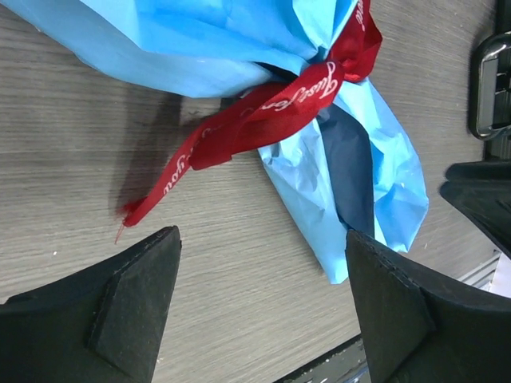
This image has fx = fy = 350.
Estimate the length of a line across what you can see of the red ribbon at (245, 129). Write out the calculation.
True size ≈ 19.7 cm
Endpoints: (123, 225), (376, 28)
Size in the image = √((376 - 123)² + (225 - 28)²) = 321 px
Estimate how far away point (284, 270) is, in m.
0.301
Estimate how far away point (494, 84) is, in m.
0.419
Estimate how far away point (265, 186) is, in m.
0.258
